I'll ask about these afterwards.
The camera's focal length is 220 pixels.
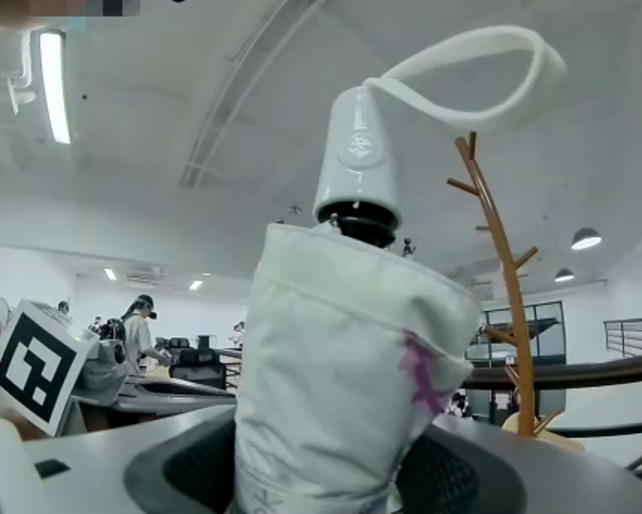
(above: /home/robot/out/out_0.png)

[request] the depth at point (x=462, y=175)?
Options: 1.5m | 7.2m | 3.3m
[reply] 3.3m
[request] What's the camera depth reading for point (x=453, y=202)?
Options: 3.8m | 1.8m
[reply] 3.8m
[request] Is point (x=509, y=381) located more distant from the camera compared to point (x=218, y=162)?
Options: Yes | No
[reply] No
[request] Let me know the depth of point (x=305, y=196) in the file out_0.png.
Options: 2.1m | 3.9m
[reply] 3.9m
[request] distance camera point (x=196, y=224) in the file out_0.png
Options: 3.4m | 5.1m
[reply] 3.4m
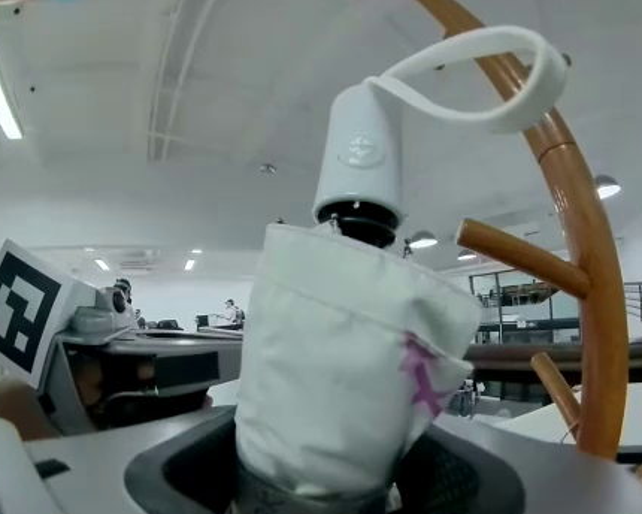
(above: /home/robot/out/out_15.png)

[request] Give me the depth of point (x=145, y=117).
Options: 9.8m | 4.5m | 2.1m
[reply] 2.1m
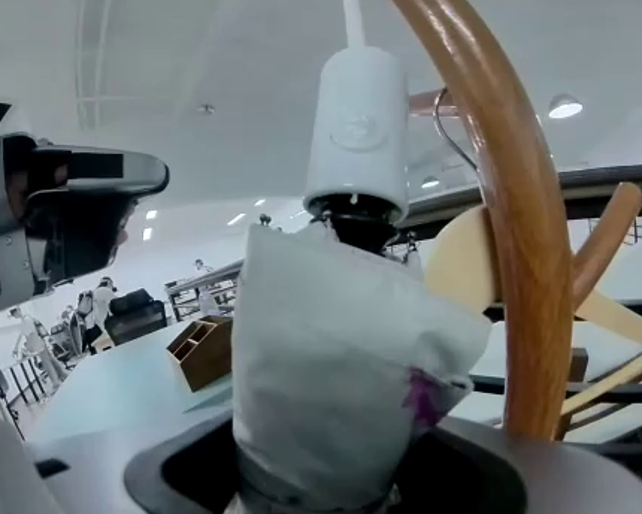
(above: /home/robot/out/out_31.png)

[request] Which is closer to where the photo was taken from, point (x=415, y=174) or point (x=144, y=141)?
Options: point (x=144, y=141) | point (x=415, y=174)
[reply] point (x=144, y=141)
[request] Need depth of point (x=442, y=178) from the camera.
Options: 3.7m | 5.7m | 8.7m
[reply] 5.7m
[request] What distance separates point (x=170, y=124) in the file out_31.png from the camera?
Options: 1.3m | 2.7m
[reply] 2.7m
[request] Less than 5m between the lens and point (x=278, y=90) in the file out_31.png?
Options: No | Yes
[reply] Yes
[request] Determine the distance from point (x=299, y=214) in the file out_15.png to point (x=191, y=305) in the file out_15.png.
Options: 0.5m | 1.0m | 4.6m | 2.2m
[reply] 4.6m
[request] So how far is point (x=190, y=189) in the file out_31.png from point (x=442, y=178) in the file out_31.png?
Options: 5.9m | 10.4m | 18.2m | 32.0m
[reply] 5.9m
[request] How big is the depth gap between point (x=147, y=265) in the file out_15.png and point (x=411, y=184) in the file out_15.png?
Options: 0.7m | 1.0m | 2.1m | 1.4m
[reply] 2.1m
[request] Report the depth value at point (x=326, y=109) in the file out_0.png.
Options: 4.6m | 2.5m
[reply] 2.5m
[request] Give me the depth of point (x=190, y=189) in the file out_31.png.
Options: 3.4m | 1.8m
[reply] 3.4m
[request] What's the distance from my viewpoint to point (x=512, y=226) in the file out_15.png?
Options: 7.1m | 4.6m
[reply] 4.6m
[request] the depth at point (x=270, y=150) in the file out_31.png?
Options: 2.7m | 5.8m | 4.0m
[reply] 4.0m
